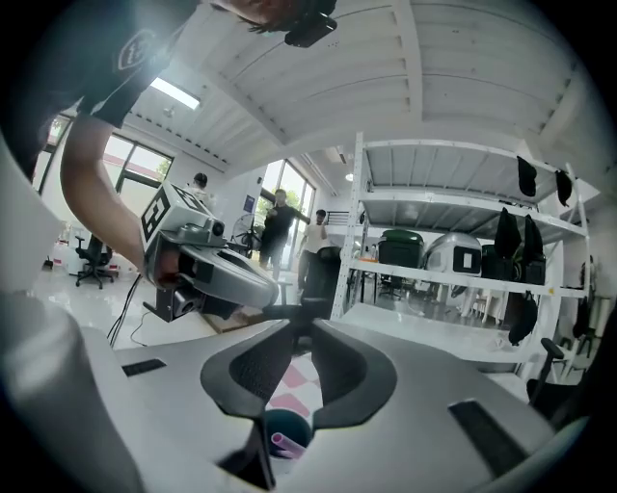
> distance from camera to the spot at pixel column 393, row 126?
1.25 metres
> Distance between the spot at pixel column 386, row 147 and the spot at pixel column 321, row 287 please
1.29 metres
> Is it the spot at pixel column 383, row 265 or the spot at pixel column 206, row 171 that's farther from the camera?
the spot at pixel column 206, row 171
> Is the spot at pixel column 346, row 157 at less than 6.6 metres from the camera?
yes
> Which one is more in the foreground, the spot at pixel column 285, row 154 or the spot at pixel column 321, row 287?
the spot at pixel column 321, row 287
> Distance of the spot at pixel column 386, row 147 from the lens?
0.81 metres
